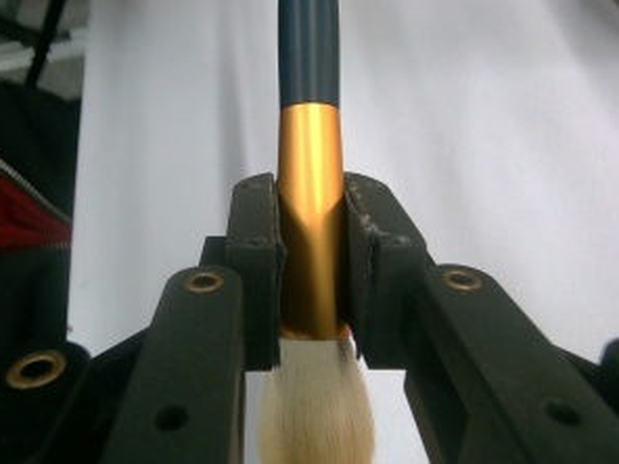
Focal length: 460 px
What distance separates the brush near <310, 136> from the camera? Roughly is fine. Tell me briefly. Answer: 87 millimetres.
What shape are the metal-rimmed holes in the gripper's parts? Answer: Round
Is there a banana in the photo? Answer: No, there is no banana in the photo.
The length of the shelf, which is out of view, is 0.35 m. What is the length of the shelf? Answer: The shelf is 0.35 m long.
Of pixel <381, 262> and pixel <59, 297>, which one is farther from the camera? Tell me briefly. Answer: Pixel <59, 297> is more distant.
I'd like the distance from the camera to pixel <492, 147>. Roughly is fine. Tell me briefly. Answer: It's roughly 215 millimetres from the lens.
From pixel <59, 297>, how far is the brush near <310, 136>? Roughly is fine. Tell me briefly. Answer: Looks like 169 millimetres.
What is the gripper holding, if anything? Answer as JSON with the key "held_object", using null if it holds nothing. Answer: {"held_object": "brush"}
